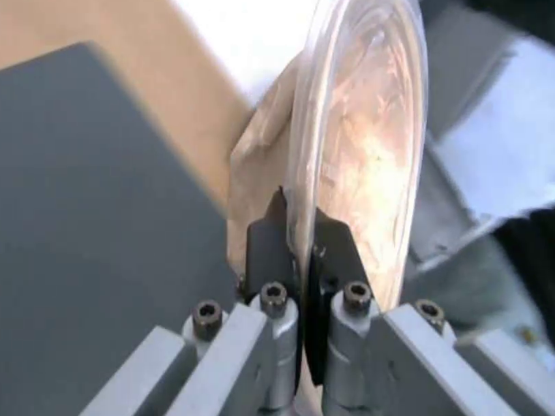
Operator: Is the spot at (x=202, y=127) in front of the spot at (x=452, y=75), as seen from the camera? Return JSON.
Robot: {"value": true}
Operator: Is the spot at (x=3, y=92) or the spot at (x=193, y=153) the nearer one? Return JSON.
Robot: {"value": "spot at (x=3, y=92)"}
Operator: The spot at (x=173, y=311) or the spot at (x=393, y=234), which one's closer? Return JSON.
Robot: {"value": "spot at (x=393, y=234)"}
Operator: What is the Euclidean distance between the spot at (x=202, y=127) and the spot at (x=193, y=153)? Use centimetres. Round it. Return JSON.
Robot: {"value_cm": 5}
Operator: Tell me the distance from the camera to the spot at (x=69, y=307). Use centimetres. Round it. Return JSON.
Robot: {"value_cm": 23}
